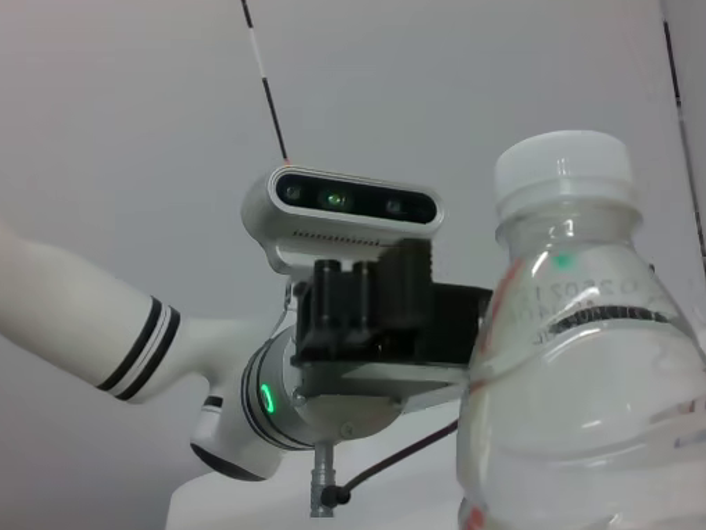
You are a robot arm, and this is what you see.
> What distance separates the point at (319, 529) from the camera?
Maybe 68.8 cm.
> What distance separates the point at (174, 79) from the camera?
Maybe 82.0 cm.
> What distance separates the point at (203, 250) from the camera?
Maybe 85.7 cm.
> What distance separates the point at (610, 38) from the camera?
Maybe 85.5 cm.
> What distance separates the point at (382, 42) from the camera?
Maybe 83.3 cm.
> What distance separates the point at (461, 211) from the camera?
Maybe 87.7 cm.
